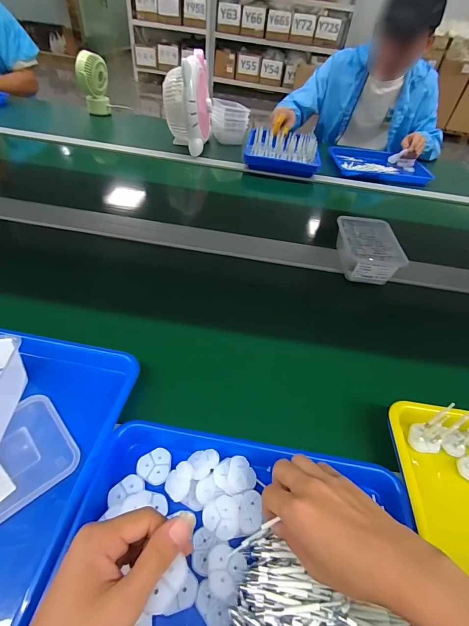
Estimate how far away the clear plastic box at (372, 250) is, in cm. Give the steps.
Endpoints: (338, 256), (406, 256)
Actual size: about 14.6 cm
Apparent size = 406 - 338 = 68 px
Focal length: about 310 px
Distance from the camera = focal length * actual size / apparent size = 310 * 14.6 / 68 = 66.6 cm
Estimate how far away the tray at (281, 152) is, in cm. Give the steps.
Endpoints: (244, 148), (320, 158)
Actual size: about 26.1 cm
Apparent size = sqrt((320 - 244)^2 + (158 - 148)^2) = 77 px
Distance from the camera = focal length * actual size / apparent size = 310 * 26.1 / 77 = 105.1 cm
